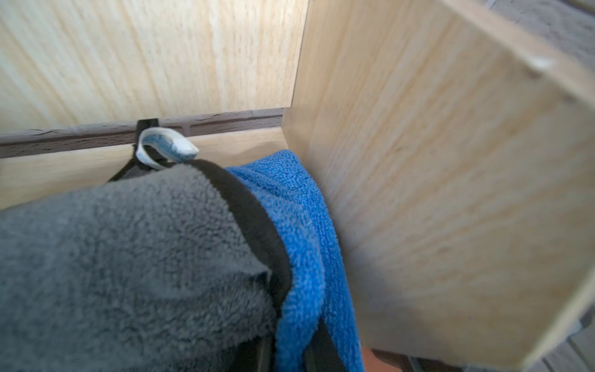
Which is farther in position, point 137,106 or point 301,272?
point 137,106

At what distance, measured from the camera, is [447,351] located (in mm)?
61

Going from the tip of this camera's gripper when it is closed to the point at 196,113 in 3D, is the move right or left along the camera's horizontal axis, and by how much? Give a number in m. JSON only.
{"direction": "left", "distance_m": 0.058}

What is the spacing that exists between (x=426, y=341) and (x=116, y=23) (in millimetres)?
161

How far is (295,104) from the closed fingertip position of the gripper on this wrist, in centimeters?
10.8

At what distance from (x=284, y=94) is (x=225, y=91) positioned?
36mm

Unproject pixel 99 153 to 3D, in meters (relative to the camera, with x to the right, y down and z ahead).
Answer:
(-0.130, -0.019, 0.142)

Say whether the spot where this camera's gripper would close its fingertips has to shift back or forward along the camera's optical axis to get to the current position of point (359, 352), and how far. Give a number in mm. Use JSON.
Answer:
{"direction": "back", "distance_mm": 24}

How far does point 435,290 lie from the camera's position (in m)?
0.061

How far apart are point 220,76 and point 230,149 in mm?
54

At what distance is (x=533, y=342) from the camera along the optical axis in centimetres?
4.2

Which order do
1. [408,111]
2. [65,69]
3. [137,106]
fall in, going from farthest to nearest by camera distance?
[137,106] > [65,69] > [408,111]

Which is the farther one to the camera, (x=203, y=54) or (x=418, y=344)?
(x=203, y=54)

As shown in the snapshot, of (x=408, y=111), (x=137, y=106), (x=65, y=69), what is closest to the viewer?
(x=408, y=111)

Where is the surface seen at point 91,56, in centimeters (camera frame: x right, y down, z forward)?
(-8.9, -5.3, 9.2)

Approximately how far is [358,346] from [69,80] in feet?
0.530

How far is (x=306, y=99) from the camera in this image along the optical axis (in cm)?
12.0

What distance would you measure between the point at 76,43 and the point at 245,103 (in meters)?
0.077

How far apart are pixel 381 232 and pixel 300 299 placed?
3.8 cm

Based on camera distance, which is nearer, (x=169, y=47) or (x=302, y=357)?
(x=302, y=357)

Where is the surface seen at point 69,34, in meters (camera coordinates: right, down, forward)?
(-0.090, -0.057, 0.085)

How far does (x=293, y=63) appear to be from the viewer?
4.73 inches

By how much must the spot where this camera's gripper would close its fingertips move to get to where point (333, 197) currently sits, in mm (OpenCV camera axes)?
(22, -44, 12)

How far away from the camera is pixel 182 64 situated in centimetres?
10.5

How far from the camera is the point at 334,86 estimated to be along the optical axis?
0.296 ft

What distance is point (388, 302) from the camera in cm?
8.2

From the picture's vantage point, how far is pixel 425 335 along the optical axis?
0.068m
